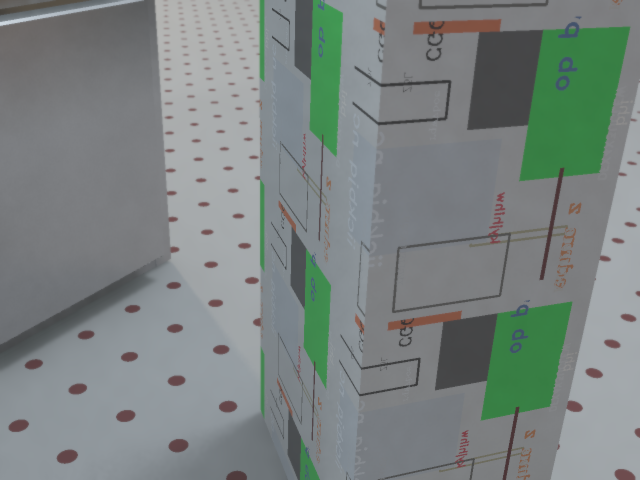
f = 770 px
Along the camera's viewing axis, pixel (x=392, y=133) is 152 millimeters out.
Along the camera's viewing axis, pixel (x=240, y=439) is 283 millimeters out.
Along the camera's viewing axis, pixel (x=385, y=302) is 171 millimeters out.
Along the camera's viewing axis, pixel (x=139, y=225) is 358 millimeters out.
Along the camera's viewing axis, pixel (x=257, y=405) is 301 millimeters out.
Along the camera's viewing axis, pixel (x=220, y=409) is 298 millimeters out.
